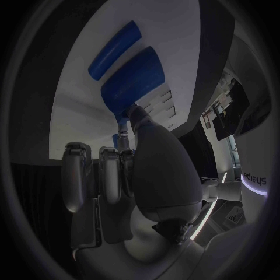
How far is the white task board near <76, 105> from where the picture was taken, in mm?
Roughly 78 mm.
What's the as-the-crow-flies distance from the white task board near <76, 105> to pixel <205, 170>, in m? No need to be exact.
Roughly 1.86 m.
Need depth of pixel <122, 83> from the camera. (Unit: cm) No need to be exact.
Roughly 7 cm.
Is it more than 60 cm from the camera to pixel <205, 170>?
Yes.
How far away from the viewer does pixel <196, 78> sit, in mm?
Roughly 115 mm.
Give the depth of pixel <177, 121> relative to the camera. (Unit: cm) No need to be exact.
Roughly 27 cm.
